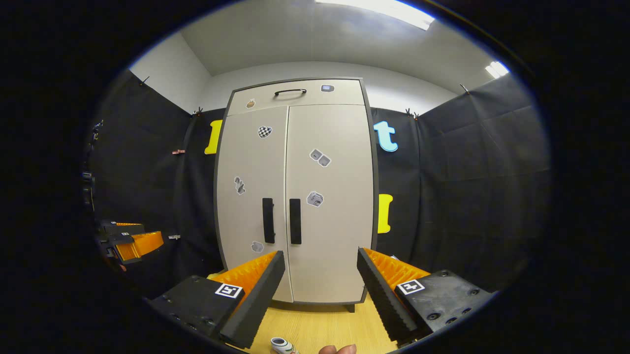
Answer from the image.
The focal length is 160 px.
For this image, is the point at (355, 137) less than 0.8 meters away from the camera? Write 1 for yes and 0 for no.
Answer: 1
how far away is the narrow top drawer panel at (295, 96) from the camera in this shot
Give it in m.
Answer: That's 0.491 meters.
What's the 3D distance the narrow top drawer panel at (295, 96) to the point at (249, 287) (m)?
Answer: Approximately 0.596 meters.
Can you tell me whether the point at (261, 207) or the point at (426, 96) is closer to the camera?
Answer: The point at (261, 207) is closer to the camera.
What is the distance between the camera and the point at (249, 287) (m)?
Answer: It's 0.074 meters away.
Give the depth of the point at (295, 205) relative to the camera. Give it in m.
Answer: 0.410 meters.
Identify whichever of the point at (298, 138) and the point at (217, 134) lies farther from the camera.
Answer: The point at (217, 134), it's more distant.
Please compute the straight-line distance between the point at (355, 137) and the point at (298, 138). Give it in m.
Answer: About 0.172 meters apart.
